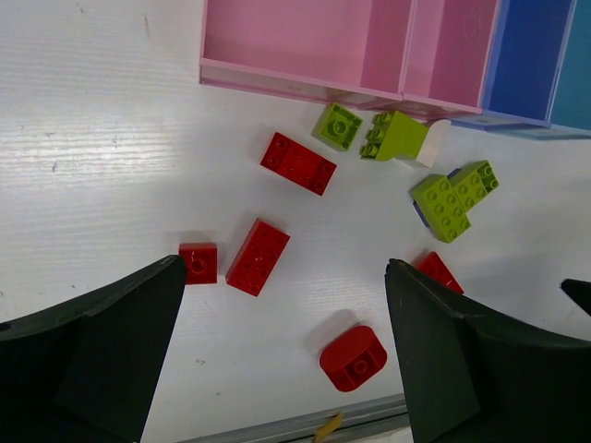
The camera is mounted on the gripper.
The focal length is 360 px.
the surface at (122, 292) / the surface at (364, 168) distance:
28.8 centimetres
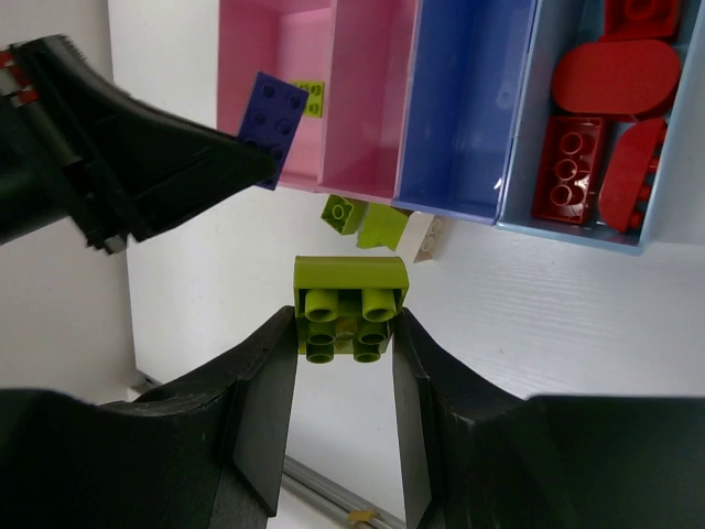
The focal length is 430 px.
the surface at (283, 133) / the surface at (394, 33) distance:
17.2 centimetres
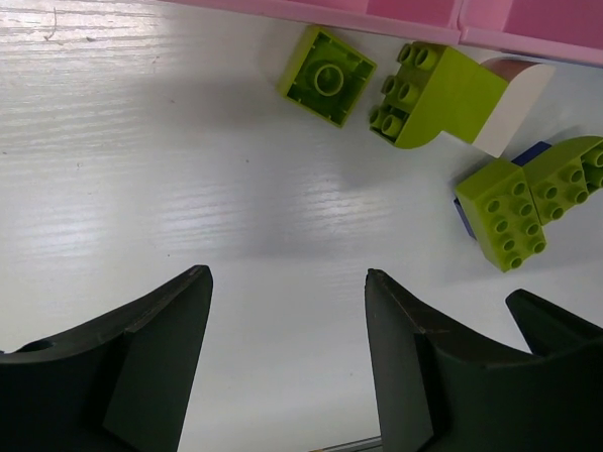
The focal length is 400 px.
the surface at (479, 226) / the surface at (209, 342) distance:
17.9 centimetres
